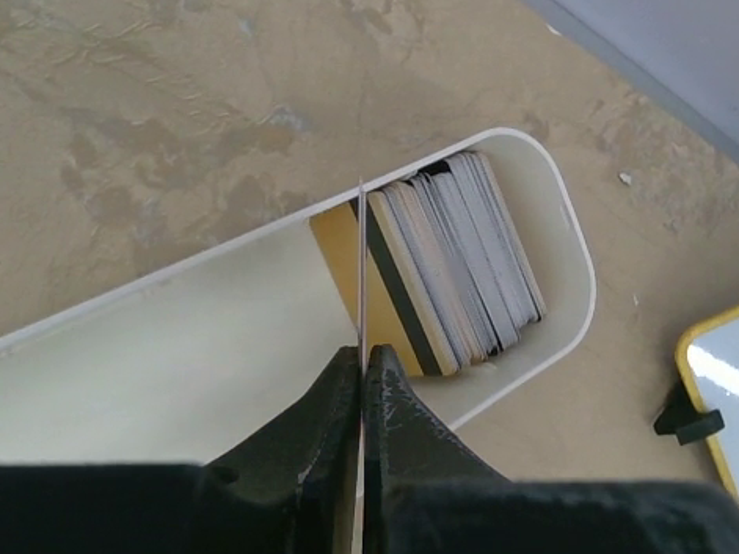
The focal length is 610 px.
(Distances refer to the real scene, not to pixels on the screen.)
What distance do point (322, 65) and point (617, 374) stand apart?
26.7 centimetres

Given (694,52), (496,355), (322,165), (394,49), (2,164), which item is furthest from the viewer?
(694,52)

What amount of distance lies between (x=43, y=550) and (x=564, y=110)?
1.311ft

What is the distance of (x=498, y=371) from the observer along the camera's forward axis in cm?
26.4

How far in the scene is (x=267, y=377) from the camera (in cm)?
28.2

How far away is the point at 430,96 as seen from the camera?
336 mm

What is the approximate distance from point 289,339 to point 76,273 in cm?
9.4

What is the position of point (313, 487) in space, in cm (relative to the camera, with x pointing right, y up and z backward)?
(-0.6, -2.3, -6.8)

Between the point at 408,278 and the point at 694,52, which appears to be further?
the point at 694,52

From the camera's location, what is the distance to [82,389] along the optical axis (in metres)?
0.25

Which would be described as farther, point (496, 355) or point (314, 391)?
point (496, 355)

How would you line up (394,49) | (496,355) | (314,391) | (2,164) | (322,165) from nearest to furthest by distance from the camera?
(314,391), (2,164), (496,355), (322,165), (394,49)

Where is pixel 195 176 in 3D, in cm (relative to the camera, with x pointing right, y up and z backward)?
(-7.7, 4.5, -27.5)

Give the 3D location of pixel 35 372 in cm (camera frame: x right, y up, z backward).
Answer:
(-12.9, -3.7, -24.2)

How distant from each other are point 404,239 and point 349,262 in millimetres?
37

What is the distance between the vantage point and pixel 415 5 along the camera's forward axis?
1.100 feet

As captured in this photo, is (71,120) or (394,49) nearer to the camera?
(71,120)

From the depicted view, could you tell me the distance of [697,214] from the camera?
0.44 meters

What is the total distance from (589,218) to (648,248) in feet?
0.20

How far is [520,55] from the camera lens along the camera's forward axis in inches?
14.57

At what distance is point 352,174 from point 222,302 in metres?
0.09

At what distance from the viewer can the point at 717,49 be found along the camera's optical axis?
1.278 feet

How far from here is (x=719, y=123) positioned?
1.511 feet
